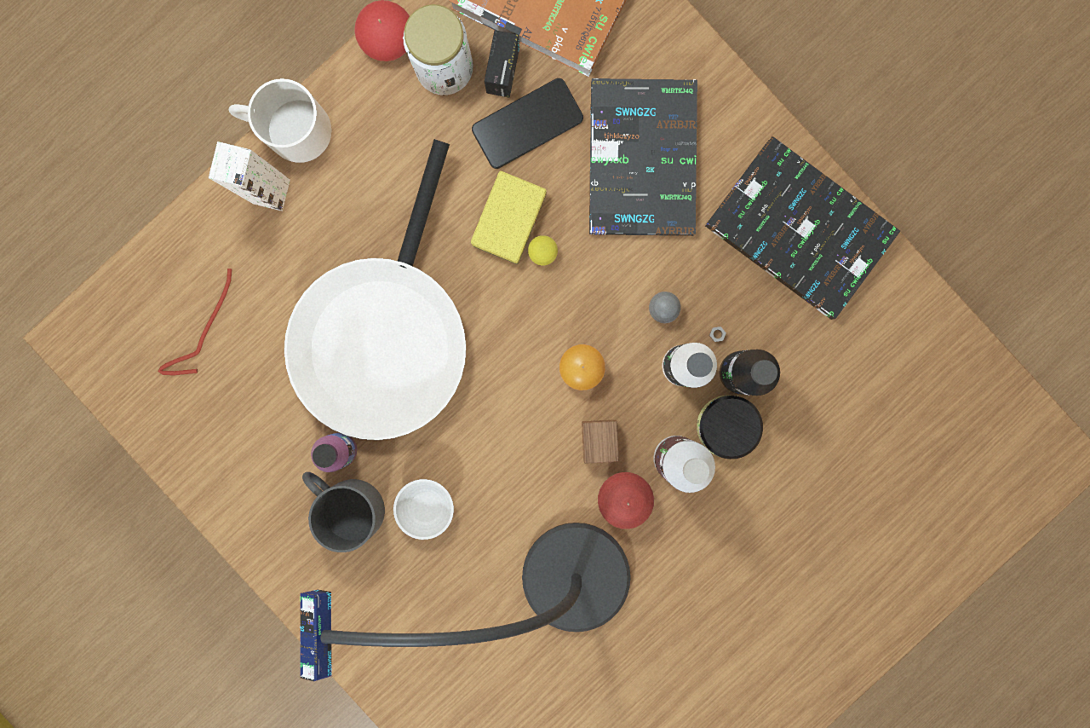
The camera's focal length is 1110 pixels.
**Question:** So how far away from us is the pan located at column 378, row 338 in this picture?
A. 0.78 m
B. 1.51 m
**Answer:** B. 1.51 m

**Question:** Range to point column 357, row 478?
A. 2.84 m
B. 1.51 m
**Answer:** B. 1.51 m

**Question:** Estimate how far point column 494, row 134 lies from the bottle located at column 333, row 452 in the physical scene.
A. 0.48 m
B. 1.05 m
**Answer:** A. 0.48 m

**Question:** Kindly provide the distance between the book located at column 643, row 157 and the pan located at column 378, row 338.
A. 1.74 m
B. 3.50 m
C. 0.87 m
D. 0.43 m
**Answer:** D. 0.43 m

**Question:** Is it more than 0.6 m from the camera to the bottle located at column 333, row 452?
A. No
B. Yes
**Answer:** B. Yes

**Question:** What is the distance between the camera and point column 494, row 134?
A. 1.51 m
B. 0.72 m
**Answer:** A. 1.51 m

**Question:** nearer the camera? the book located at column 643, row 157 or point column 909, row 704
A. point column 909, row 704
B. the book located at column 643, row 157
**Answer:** B. the book located at column 643, row 157

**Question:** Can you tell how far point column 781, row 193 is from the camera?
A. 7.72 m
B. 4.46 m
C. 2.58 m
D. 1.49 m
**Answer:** D. 1.49 m

